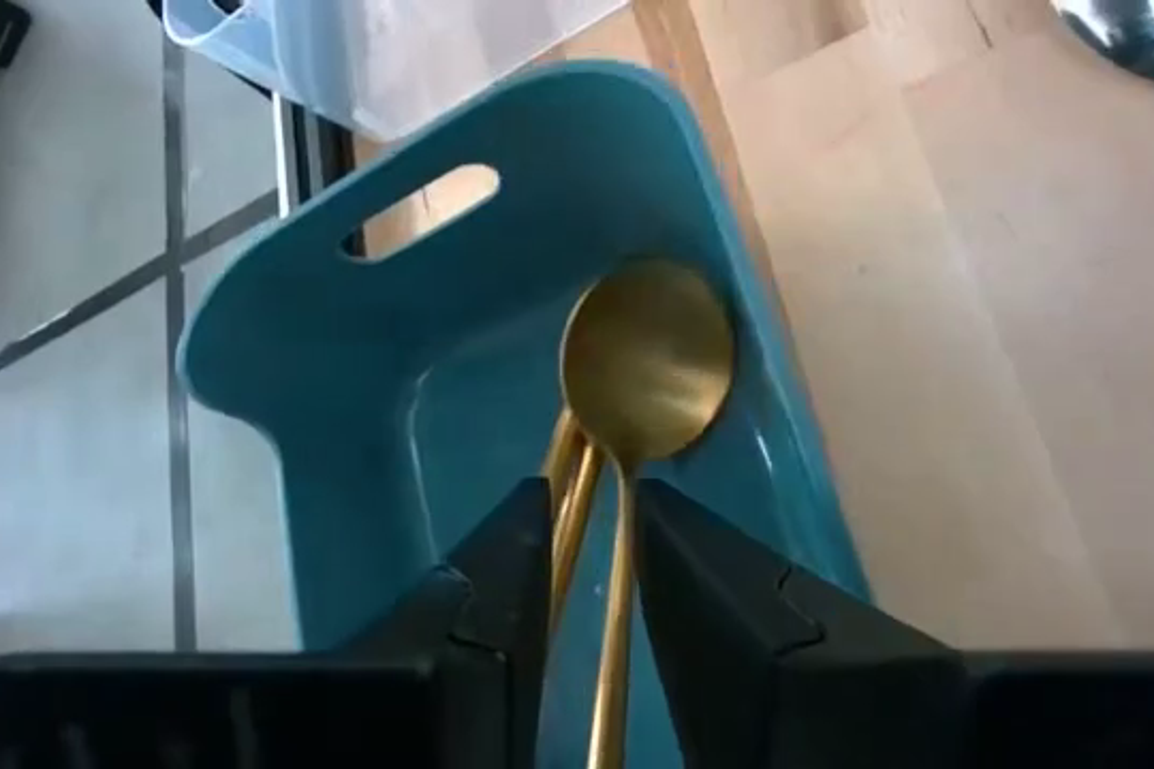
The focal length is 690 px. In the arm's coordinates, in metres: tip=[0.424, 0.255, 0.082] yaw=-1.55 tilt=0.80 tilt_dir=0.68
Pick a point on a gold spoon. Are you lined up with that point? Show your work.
Gold spoon: pixel (646, 383)
Spot straight below the gripper: (752, 532)
Offset right in the image ≈ -0.017 m
Offset up in the image ≈ 0.036 m
Image right, in the arm's axes = (cos(yaw), sin(yaw)) = (cos(-1.55), sin(-1.55)) = (0.021, -1.000)
Image up, in the arm's axes = (-sin(yaw), cos(yaw)) = (1.000, 0.021)
Move = offset right × image right + offset up × image up = -0.017 × (0.021, -1.000) + 0.036 × (1.000, 0.021) = (0.036, 0.018) m
Target = tip + move = (0.424, 0.255) + (0.036, 0.018) = (0.460, 0.273) m
Distance to move = √(0.036² + 0.018²) = 0.040 m
Lined up (within 0.02 m)? 0.040 ≥ 0.02, so no
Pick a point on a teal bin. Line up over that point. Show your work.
Teal bin: pixel (340, 366)
Spot straight below the gripper: (752, 532)
Offset right in the image ≈ -0.110 m
Offset up in the image ≈ 0.052 m
Image right, in the arm's axes = (cos(yaw), sin(yaw)) = (cos(-1.55), sin(-1.55)) = (0.021, -1.000)
Image up, in the arm's axes = (-sin(yaw), cos(yaw)) = (1.000, 0.021)
Move = offset right × image right + offset up × image up = -0.110 × (0.021, -1.000) + 0.052 × (1.000, 0.021) = (0.050, 0.111) m
Target = tip + move = (0.424, 0.255) + (0.050, 0.111) = (0.474, 0.366) m
Distance to move = √(0.050² + 0.111²) = 0.122 m
Already lined up (within 0.02 m)? 0.122 ≥ 0.02, so no
